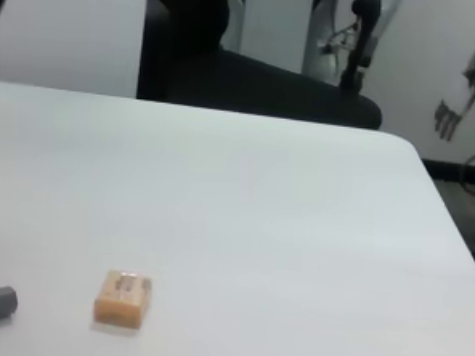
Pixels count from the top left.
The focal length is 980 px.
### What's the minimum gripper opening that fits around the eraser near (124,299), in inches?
Approximately 1 inch.

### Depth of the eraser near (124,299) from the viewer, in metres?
Approximately 0.46 metres.

